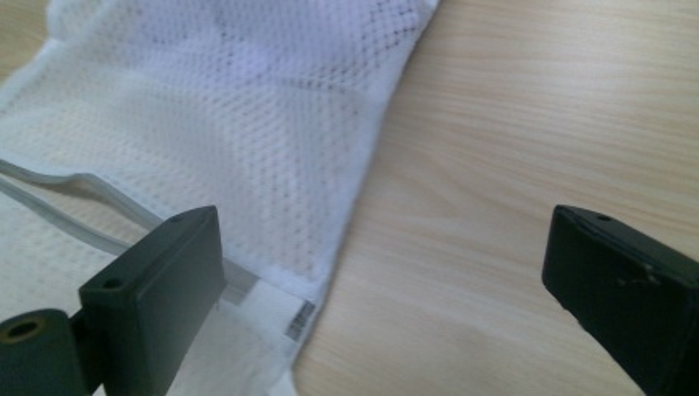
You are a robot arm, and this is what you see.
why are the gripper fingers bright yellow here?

They're not yellow, they're black.

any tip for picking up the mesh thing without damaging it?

Pinch a fold of the fabric gently and lift slowly so the mesh doesn't snag or tear.

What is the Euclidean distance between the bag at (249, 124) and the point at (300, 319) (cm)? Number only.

10.9

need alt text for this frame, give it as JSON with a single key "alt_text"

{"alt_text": "White mesh bag lying on a light wood-grain surface, with two black gripper fingers at the edges of the view"}

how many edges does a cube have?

12 edges

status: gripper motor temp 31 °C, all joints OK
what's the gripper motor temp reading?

The gripper motor temperature is 31 °C.

